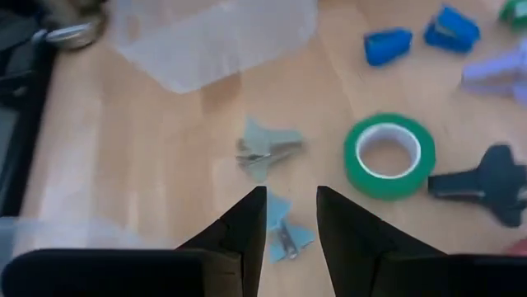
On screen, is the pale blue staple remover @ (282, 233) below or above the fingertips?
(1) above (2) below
(2)
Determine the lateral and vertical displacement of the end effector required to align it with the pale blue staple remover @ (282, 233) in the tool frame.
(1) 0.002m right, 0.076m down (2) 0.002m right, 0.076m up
(1)
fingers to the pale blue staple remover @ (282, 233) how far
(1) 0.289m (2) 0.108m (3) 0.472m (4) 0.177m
(2)
